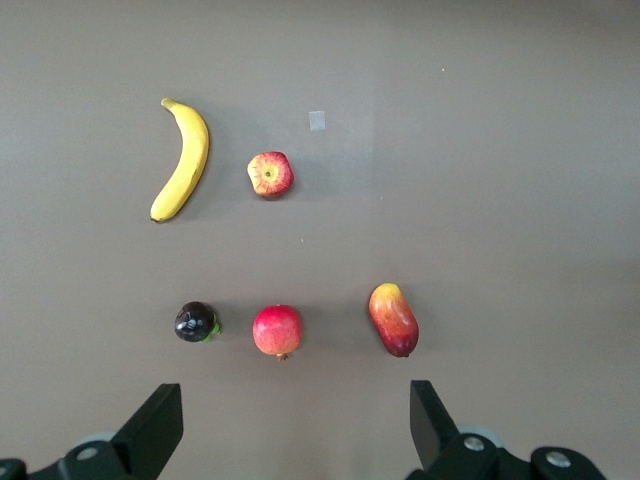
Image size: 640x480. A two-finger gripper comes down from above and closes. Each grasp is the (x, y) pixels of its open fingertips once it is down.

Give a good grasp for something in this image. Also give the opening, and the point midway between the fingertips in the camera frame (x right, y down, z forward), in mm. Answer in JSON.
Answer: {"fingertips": [[370, 329], [416, 308]], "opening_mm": 81, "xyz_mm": [112, 119, 616]}

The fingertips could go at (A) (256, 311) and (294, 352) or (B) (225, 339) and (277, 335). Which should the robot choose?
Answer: A

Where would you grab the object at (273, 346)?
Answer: [[249, 322], [305, 337]]

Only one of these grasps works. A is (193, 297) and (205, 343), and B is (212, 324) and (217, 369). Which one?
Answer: A

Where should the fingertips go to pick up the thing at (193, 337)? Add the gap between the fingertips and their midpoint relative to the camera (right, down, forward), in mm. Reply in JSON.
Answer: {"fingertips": [[177, 303], [215, 337]], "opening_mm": 79, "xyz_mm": [-197, 119, 602]}

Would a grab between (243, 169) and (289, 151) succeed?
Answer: Yes

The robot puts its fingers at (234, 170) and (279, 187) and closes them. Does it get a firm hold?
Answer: No

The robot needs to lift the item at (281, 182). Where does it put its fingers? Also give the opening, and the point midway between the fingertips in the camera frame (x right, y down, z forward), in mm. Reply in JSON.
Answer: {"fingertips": [[247, 184], [297, 165]], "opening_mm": 81, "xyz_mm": [-77, -107, 595]}

